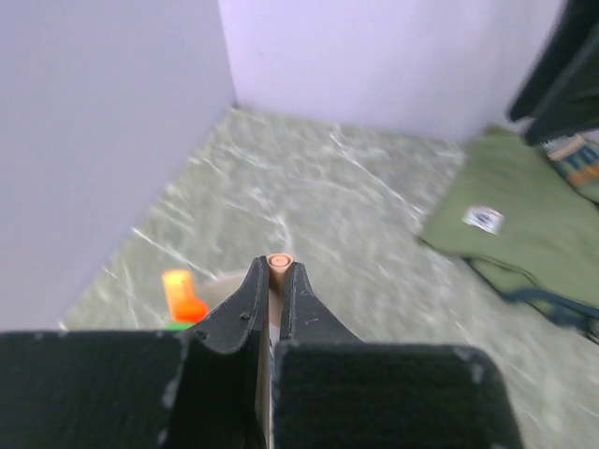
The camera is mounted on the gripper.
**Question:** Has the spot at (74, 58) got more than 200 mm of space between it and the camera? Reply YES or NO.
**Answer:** YES

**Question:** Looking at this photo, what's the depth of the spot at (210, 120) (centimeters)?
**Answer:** 66.0 cm

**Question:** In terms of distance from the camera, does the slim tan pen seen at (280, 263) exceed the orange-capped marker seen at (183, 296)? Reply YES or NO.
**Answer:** NO

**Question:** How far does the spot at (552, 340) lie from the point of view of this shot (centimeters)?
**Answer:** 39.0 cm

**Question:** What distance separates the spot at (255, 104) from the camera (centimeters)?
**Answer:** 73.2 cm

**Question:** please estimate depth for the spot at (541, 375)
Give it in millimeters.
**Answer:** 368 mm

